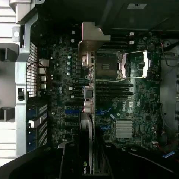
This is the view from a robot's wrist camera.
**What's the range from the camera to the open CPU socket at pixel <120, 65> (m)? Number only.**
0.363

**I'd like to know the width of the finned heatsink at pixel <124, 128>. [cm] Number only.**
4.2

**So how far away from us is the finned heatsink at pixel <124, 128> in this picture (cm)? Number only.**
37.0

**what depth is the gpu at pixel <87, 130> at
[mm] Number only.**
140

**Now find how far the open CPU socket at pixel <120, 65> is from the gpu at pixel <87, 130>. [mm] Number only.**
263

